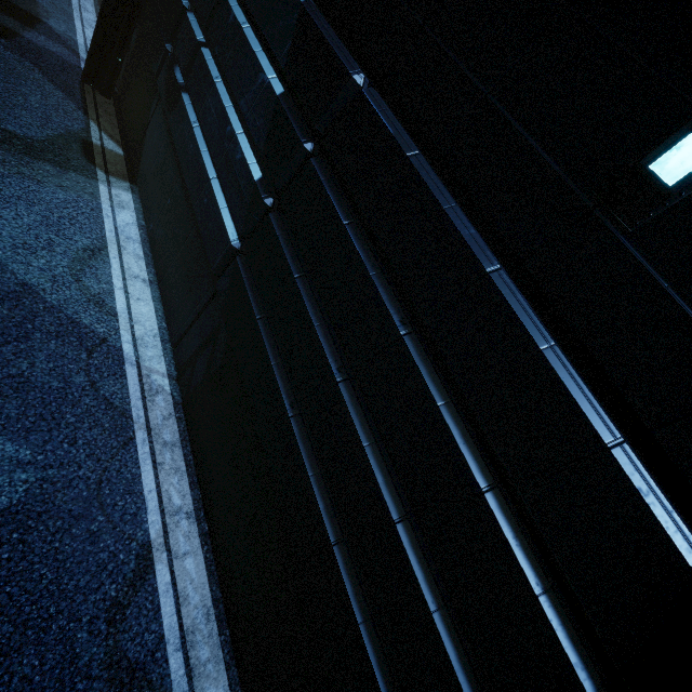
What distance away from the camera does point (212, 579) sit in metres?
5.48

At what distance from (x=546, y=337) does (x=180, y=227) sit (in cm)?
720

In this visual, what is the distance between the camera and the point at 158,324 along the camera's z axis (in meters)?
7.31

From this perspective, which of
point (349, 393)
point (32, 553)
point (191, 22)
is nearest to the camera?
point (349, 393)

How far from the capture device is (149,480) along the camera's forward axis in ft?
18.5

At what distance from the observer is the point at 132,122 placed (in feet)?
31.6

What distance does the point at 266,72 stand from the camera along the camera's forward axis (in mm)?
5117

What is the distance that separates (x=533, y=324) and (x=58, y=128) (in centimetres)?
1139

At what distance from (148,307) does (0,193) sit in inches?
127

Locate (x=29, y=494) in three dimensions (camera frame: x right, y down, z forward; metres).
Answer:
(-4.20, 1.97, 4.59)

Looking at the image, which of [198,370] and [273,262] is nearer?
[273,262]

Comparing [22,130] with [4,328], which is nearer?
[4,328]

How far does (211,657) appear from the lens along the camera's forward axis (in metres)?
4.95

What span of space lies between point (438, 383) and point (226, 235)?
13.9 feet

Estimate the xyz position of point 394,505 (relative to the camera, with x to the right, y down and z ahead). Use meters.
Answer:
(0.46, 1.53, 3.33)

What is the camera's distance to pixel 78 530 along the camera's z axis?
472 centimetres

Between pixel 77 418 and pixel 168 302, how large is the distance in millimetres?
2892

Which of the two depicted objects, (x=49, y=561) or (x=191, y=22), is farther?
(x=191, y=22)

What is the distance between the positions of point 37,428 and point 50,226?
4.24 metres

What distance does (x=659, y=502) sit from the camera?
214 centimetres

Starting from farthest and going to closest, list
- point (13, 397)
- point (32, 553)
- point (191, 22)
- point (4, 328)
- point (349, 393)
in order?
point (191, 22), point (4, 328), point (13, 397), point (32, 553), point (349, 393)

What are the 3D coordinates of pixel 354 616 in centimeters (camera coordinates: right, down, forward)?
(8, 275, 351)

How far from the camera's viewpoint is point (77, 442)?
17.2ft
